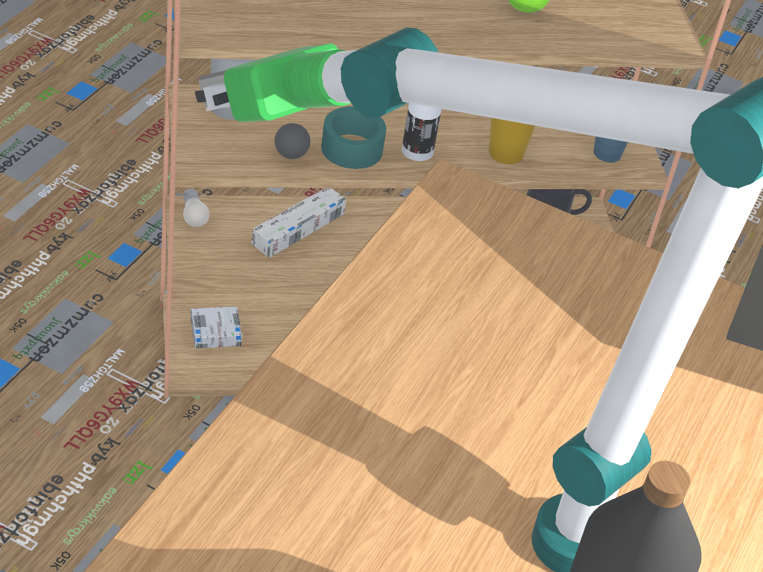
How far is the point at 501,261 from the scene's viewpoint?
1.67m

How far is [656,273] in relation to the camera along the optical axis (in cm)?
113.7

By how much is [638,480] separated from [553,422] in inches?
4.06

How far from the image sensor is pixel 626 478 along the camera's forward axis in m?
1.29

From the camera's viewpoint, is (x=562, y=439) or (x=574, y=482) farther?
(x=562, y=439)

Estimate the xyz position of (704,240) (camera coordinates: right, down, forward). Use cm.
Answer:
(23.3, -3.3, 108.0)

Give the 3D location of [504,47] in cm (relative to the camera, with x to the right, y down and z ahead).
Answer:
(18.4, -35.8, 224.3)

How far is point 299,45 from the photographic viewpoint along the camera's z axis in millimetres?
2184

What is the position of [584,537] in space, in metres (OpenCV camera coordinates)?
(0.150, 0.186, 1.107)

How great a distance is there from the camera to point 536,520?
1377 mm

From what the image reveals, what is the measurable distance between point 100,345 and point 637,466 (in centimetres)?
160.7

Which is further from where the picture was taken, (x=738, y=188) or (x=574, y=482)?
(x=574, y=482)

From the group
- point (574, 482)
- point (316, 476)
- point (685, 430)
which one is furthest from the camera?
point (685, 430)

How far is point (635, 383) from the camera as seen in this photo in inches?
47.19

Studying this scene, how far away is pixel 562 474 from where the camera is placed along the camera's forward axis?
1302mm

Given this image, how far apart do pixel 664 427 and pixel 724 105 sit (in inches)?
22.69

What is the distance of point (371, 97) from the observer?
1.25 meters

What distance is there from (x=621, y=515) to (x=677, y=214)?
2188 mm

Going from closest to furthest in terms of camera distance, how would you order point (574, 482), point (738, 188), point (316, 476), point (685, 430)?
1. point (738, 188)
2. point (574, 482)
3. point (316, 476)
4. point (685, 430)

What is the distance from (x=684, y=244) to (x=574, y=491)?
0.30 metres

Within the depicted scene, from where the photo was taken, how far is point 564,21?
2.31 metres

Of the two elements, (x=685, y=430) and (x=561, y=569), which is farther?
(x=685, y=430)

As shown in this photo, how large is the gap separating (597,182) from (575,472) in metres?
1.20
